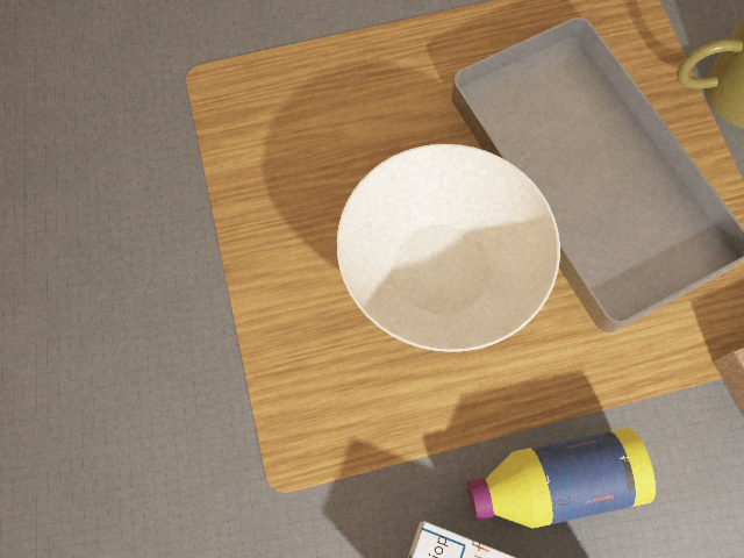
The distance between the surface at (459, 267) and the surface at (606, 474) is 20.7 centimeters.
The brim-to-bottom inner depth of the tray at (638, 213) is 2.7 centimeters.
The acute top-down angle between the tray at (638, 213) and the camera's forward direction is 26°.
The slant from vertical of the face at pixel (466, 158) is 22°.
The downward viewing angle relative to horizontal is 71°.
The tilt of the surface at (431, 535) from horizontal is 0°.
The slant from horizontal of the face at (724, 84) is 87°.
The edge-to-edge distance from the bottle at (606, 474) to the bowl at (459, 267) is 8.3 centimeters.
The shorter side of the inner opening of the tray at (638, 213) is 14.2 centimeters.
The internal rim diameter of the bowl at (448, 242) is 17.3 centimeters.
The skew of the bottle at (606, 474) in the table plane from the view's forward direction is 80°.
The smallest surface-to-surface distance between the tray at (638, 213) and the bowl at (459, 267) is 2.0 centimeters.
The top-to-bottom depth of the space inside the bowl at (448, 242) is 6.0 centimeters.
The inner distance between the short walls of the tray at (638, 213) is 26.7 centimeters.
